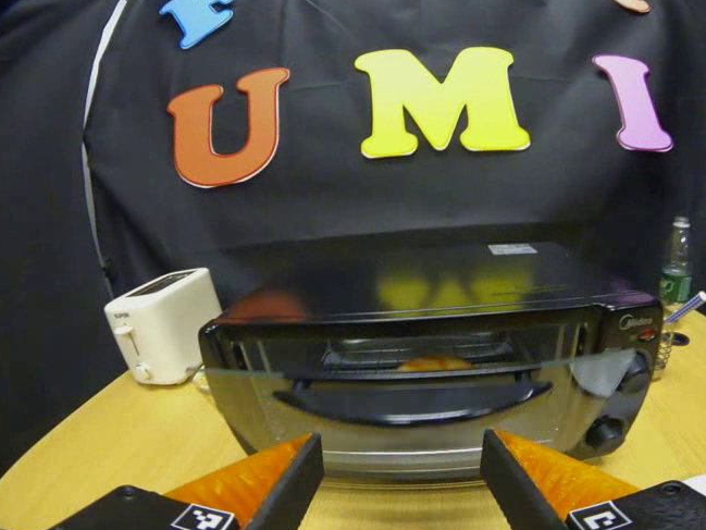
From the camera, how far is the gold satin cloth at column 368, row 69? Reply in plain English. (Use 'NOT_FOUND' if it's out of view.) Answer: NOT_FOUND
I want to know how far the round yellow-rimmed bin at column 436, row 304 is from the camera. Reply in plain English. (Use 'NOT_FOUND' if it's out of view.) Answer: NOT_FOUND
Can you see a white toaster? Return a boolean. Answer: True
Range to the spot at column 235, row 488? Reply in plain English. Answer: About 8.8 cm from the camera.
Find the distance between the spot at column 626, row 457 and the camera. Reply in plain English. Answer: That's 18.6 cm.
